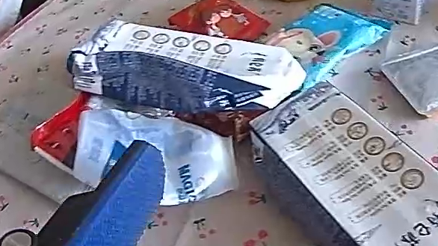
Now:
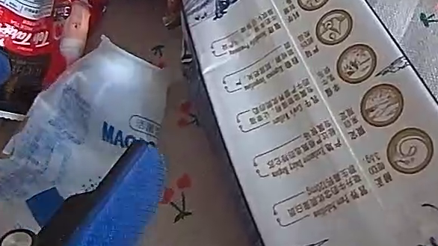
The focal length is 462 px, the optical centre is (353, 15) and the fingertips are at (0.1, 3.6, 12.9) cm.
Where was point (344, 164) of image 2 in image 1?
[380, 190]
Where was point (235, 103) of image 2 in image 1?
[309, 173]
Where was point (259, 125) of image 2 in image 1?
[327, 181]
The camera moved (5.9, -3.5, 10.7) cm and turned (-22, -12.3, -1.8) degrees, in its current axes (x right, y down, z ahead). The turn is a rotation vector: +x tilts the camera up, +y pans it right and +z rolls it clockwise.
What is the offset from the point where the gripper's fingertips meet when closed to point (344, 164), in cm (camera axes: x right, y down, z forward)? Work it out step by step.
Same point in image 1: (380, 190)
Lens distortion: significant, but it mostly cancels in the depth
Corrected for the turn = (380, 190) rotated by (22, 12.3, 1.8) degrees = (476, 9)
Shift in y = 9 − 164 = -155 px
Pixels from centre = 9 − 15 = -6 px
Depth = (focal length × move down − pixels from centre × move ahead) ÷ shift = (462 × (-3.5) − (-6) × 10.7) ÷ (-155) = (-1617 − (-64.2)) ÷ (-155) = -1552.8 ÷ (-155) = 10.0 cm
Right of the camera = (x − centre x) × depth ÷ focal length = (344 − 353) × 10.0 ÷ 462 = -0.2 cm
Down from the camera = (y − centre y) × depth ÷ focal length = (164 − 15) × 10.0 ÷ 462 = 3.2 cm
From the fingertips = (right, down, depth) − fingertips = (-0.2, 3.2, 10.0) − (0.1, 3.6, 12.9) = (-0.3, -0.4, -2.9) cm
Would closing now pinch that exact spot? maybe
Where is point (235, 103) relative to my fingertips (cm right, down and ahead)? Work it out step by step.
Same point in image 1: (309, 173)
Lens distortion: small
Corrected for the turn = (309, 173) rotated by (22, 12.3, 1.8) degrees = (408, -10)
Shift in x = 408 − 235 = 173 px
Pixels from centre = 408 − 353 = 55 px
Depth = (focal length × move right − pixels from centre × move ahead) ÷ shift = (462 × 5.9 − 55 × 10.7) ÷ 173 = (2725.8 − 588.5) ÷ 173 = 2137.3 ÷ 173 = 12.4 cm
Right of the camera ≈ -3.3 cm
Down from the camera ≈ 2.5 cm
From the fingertips = (right, down, depth) − fingertips = (-3.3, 2.5, 12.4) − (0.1, 3.6, 12.9) = (-3.4, -1.1, -0.5) cm
Would closing now pinch that exact spot? maybe
